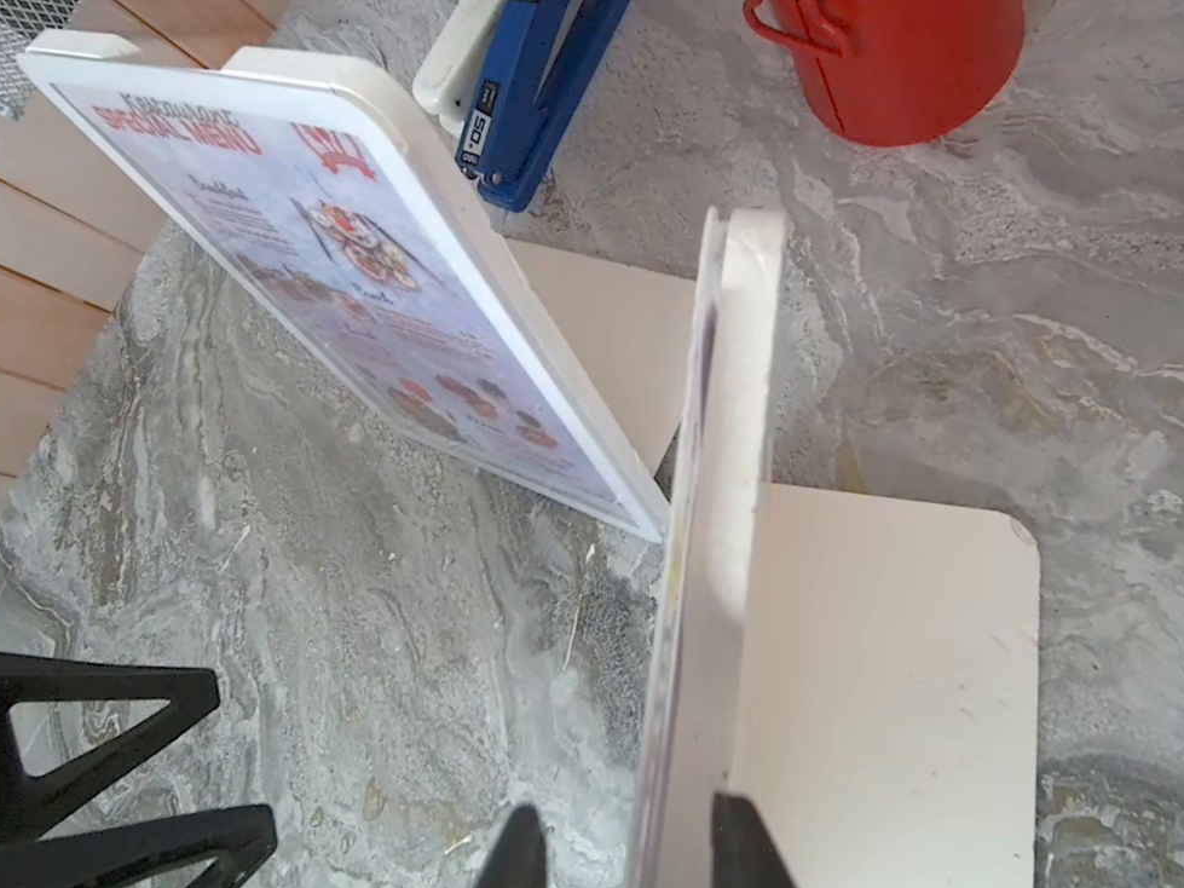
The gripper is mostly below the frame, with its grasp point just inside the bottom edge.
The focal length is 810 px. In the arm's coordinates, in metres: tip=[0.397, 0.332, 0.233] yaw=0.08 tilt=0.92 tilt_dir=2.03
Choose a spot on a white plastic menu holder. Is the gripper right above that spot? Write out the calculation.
White plastic menu holder: pixel (284, 151)
Where the gripper would land: (644, 849)
Gap right in the image ≈ -0.109 m
Gap up in the image ≈ 0.137 m
Image right, in the arm's axes = (cos(yaw), sin(yaw)) = (cos(0.08), sin(0.08)) = (0.997, 0.080)
Image up, in the arm's axes = (-sin(yaw), cos(yaw)) = (-0.080, 0.997)
Move = gap right * image right + gap up * image up = -0.109 * (0.997, 0.080) + 0.137 * (-0.080, 0.997) = (-0.120, 0.128) m
New position = tip + move = (0.397, 0.332) + (-0.120, 0.128) = (0.277, 0.460) m
Length of the move = sqrt((-0.120)^2 + 0.128^2) = 0.175 m
Lined up (within 0.02 m)? 0.175 >= 0.02, so no
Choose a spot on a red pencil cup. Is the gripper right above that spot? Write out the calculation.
Red pencil cup: pixel (889, 0)
Where the gripper would land: (644, 849)
Gap right in the image ≈ 0.029 m
Gap up in the image ≈ 0.222 m
Image right, in the arm's axes = (cos(yaw), sin(yaw)) = (cos(0.08), sin(0.08)) = (0.997, 0.080)
Image up, in the arm's axes = (-sin(yaw), cos(yaw)) = (-0.080, 0.997)
Move = gap right * image right + gap up * image up = 0.029 * (0.997, 0.080) + 0.222 * (-0.080, 0.997) = (0.011, 0.224) m
New position = tip + move = (0.397, 0.332) + (0.011, 0.224) = (0.408, 0.556) m
Length of the move = sqrt(0.011^2 + 0.224^2) = 0.224 m
Lined up (within 0.02 m)? 0.224 >= 0.02, so no
